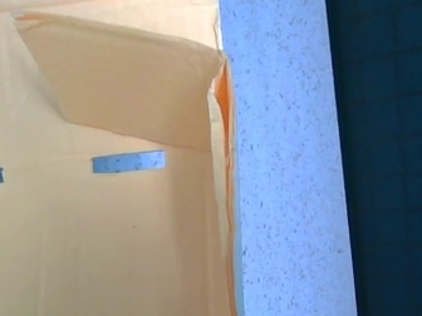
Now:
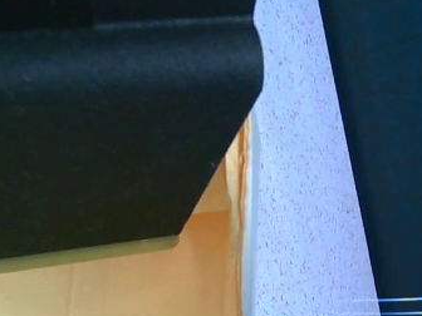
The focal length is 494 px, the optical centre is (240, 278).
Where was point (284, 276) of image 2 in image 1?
[272, 311]
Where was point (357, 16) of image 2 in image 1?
[365, 68]
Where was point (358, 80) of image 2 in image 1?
[361, 128]
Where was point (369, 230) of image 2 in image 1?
[358, 270]
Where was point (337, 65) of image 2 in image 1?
[342, 111]
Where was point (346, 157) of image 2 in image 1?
[342, 199]
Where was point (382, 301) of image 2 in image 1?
out of view
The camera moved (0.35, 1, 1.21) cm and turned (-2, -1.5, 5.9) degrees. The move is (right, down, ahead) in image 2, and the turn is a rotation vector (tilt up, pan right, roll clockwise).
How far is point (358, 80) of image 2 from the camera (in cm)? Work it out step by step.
Match in image 1: (361, 128)
Lens distortion: small
With the camera's turn undone = (361, 128) rotated by (2, 1.5, -5.9) degrees = (359, 95)
Parallax in y = 95 - 80 = 15 px
Pixels from centre = 95 - 278 = -183 px
Depth = (focal length * move down - pixels from centre * move ahead) / parallax = (494 * 1 - (-183) * 1.21) / 15 = (494 - (-221.43)) / 15 = 715.43 / 15 = 47.7 cm
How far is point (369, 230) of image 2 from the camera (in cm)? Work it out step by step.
Match in image 1: (358, 270)
Lens distortion: small
With the camera's turn undone = (358, 270) rotated by (2, 1.5, -5.9) degrees = (370, 240)
Parallax in y = 240 - 230 = 10 px
Pixels from centre = 240 - 278 = -38 px
Depth = (focal length * move down - pixels from centre * move ahead) / parallax = (494 * 1 - (-38) * 1.21) / 10 = (494 - (-45.98)) / 10 = 539.98 / 10 = 54.0 cm
